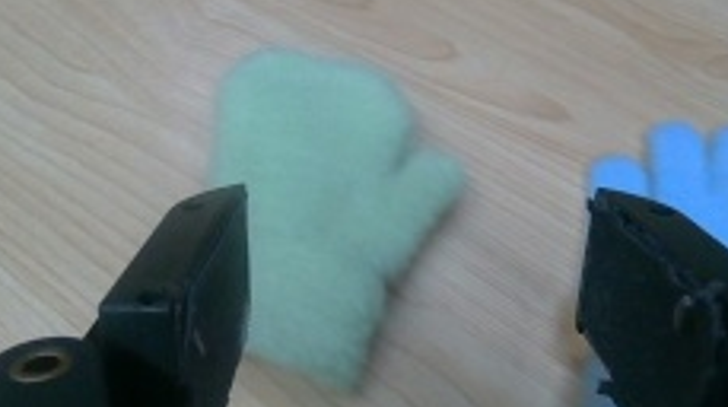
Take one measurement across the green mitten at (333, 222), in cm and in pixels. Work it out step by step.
Actual span ≈ 7.4 cm
Edge pixels: (213, 158), (409, 263)
Span in the image = √((409 - 213)² + (263 - 158)²) = 222 px
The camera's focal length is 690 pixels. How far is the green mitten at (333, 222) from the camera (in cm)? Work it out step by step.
Distance = focal length × actual span / span in the image = 690 × 7.4 / 222 = 23.0 cm
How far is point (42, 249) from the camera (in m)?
0.236
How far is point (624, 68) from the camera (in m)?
0.272
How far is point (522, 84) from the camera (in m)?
0.268
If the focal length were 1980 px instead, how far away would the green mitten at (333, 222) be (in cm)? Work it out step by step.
Distance = focal length × actual span / span in the image = 1980 × 7.4 / 222 = 66.0 cm
